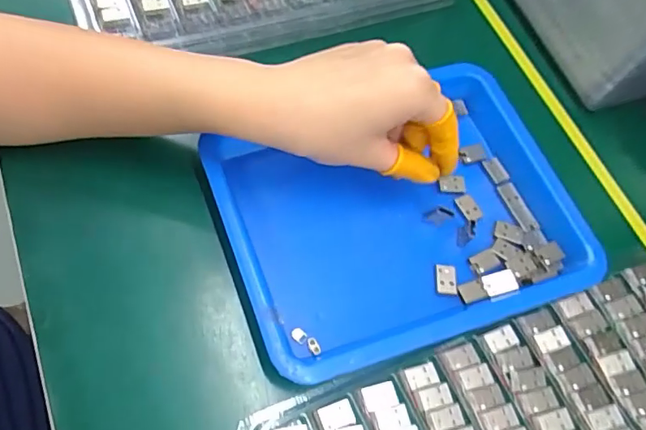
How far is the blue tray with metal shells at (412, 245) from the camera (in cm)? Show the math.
Edges: (241, 283), (559, 178)
Actual span ≈ 21.2 cm
Apparent span = √((559 - 241)² + (283 - 178)²) = 335 px
Focal length ≈ 500 px
Depth = focal length × actual span / apparent span = 500 × 21.2 / 335 = 31.6 cm
